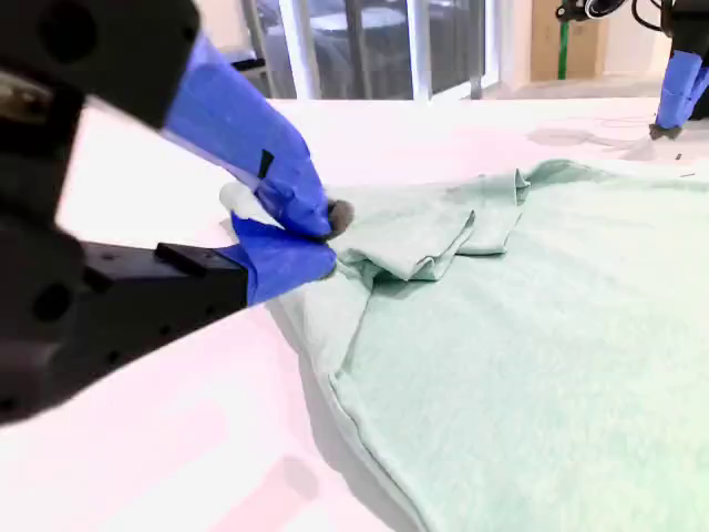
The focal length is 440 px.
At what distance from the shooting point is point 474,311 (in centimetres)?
15.3

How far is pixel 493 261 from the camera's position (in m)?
0.181

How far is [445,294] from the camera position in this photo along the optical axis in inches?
6.44

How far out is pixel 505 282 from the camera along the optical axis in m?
0.168

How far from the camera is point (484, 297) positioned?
158 millimetres

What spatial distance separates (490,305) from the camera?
0.505 ft

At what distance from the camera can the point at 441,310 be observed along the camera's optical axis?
15.6 cm

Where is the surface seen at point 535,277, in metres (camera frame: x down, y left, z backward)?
(0.002, -0.069, -0.168)

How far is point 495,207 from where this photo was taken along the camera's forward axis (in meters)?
0.221

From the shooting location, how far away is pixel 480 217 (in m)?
0.213
